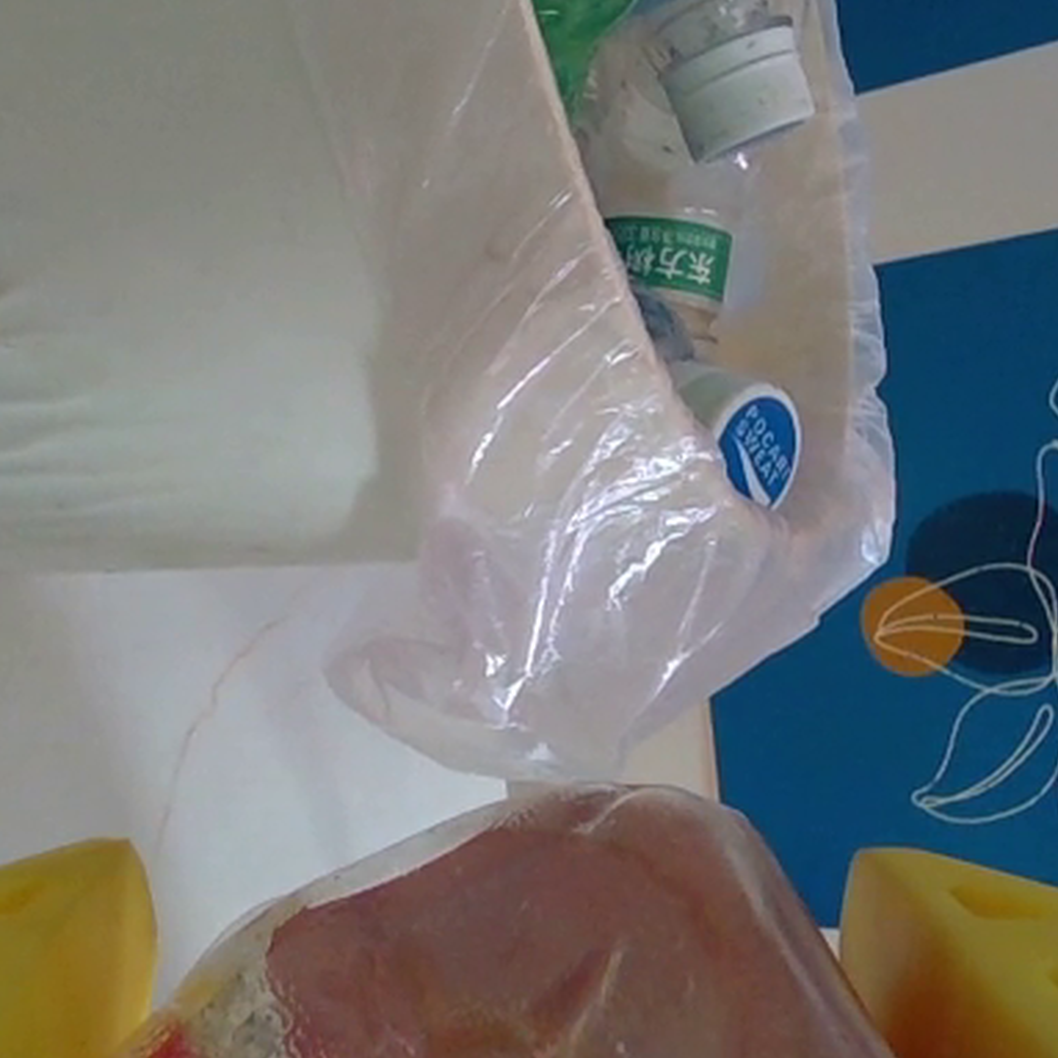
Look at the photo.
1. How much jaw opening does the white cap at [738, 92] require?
2.9 cm
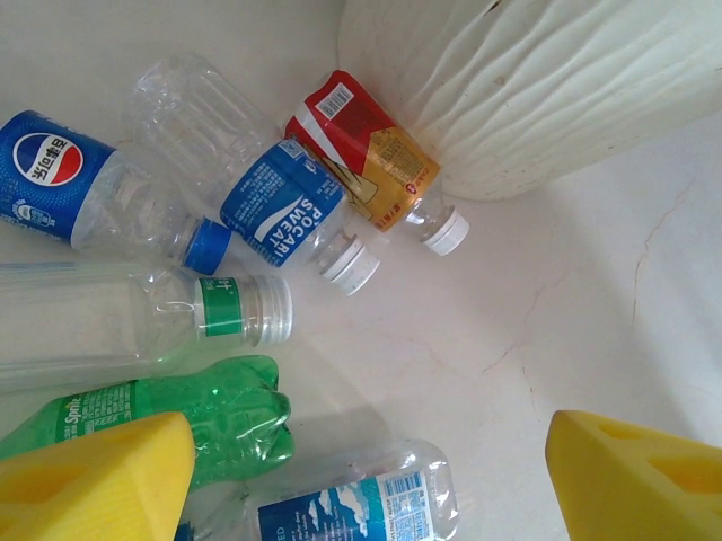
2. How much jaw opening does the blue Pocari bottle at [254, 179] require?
6.0 cm
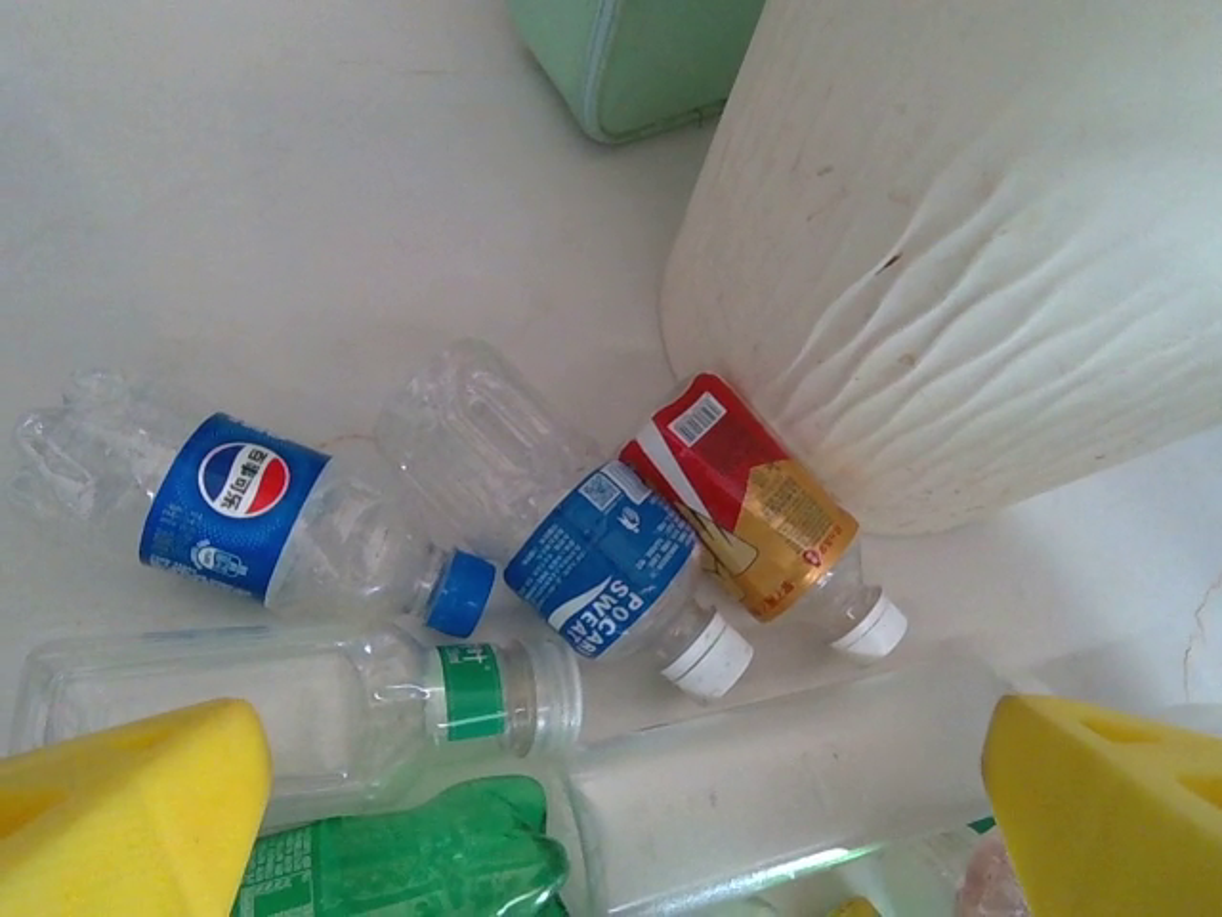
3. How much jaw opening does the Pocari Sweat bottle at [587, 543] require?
5.9 cm
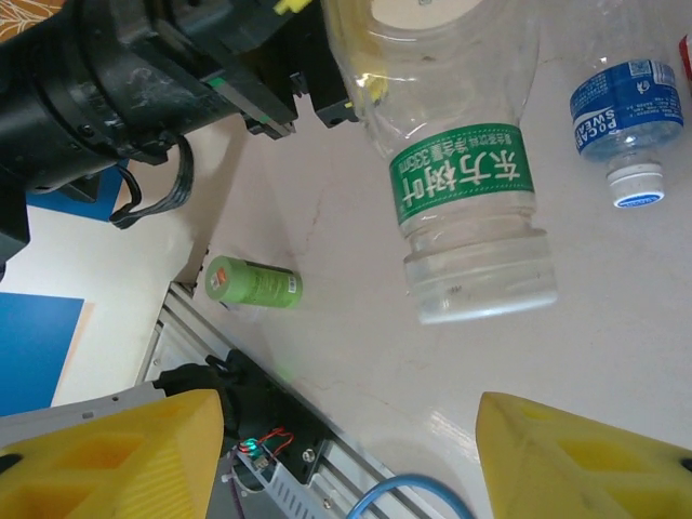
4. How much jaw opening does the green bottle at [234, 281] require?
4.6 cm
